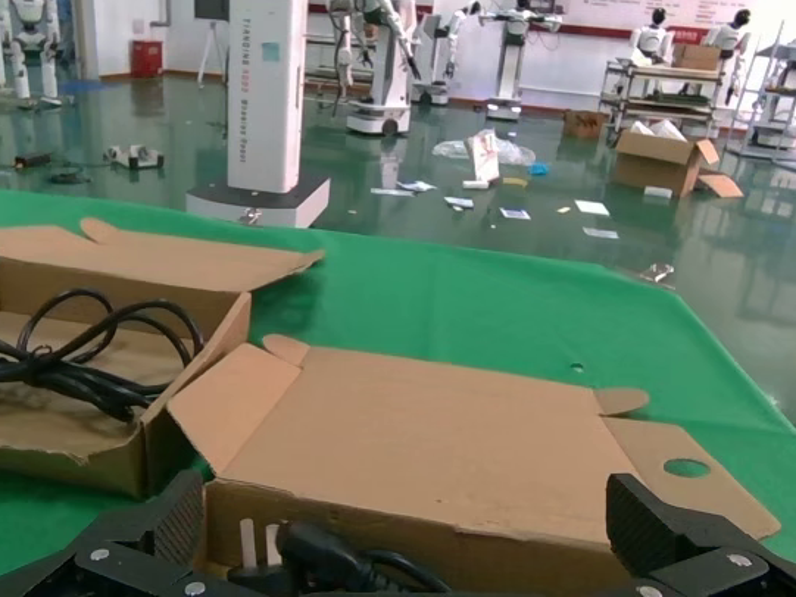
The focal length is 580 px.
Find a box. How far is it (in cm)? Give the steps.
Position in the image: (467, 471)
Opposite edges: (195, 444), (758, 504)
Apparent size = √((758 - 195)² + (504 - 444)²) = 566 px
Actual size ≈ 30.6 cm
Distance from the camera = focal length × actual size / apparent size = 580 × 30.6 / 566 = 31.4 cm
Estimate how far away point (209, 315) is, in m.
0.493
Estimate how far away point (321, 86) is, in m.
6.097
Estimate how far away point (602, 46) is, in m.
6.294
